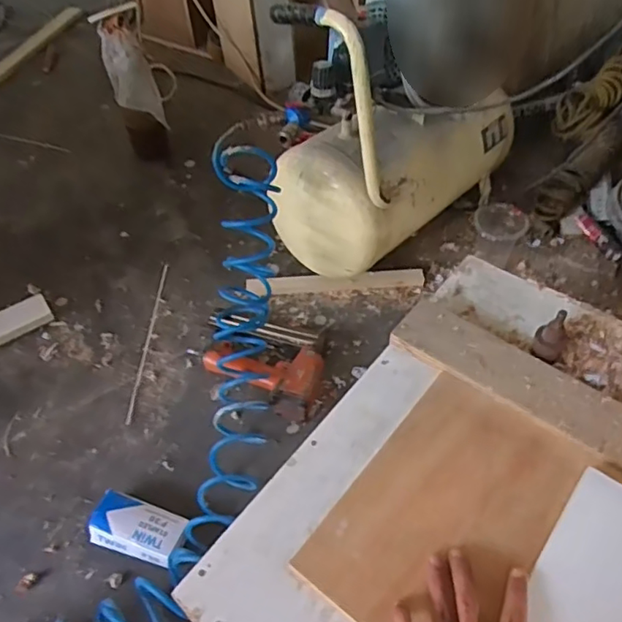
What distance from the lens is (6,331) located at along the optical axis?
994 millimetres

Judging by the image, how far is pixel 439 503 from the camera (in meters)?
0.56

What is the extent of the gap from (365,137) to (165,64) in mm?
875

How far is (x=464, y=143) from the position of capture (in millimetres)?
1014

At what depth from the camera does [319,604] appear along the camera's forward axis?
0.52 metres

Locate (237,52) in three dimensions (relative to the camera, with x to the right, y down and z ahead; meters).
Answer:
(-0.178, -0.631, 1.432)

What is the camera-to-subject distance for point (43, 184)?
1.25 m

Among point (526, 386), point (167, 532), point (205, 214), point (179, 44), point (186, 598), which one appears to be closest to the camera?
point (186, 598)

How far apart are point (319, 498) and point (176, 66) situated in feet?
4.09

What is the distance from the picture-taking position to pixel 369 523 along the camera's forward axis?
55.8 centimetres

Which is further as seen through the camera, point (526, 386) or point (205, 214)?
point (205, 214)

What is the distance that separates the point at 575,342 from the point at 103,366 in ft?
2.33

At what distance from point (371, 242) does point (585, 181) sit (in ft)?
1.63

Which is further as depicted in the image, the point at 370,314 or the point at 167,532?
the point at 370,314

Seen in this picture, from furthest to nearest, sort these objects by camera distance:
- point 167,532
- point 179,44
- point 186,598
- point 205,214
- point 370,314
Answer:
1. point 179,44
2. point 205,214
3. point 370,314
4. point 167,532
5. point 186,598

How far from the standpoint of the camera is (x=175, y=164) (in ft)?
4.17

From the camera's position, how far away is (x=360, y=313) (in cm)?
103.3

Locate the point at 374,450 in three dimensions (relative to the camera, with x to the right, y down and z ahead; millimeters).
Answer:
(67, 147, 611)

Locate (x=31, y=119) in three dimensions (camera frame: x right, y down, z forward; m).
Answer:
(-0.674, -0.462, 1.407)

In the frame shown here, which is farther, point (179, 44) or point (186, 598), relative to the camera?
point (179, 44)

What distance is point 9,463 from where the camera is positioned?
2.848 feet

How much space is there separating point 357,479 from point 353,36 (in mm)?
512

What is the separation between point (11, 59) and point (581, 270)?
58.11 inches
